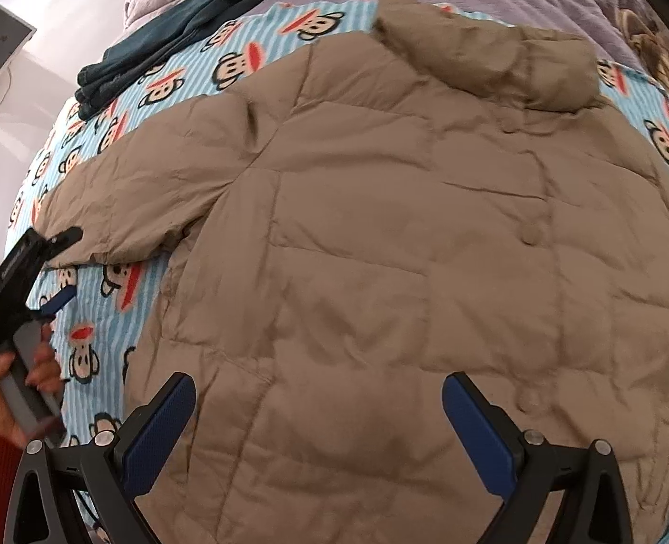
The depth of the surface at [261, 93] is 21.0 centimeters.
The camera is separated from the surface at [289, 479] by 14.2 centimeters.
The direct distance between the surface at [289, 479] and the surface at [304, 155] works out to 21.1 centimeters.
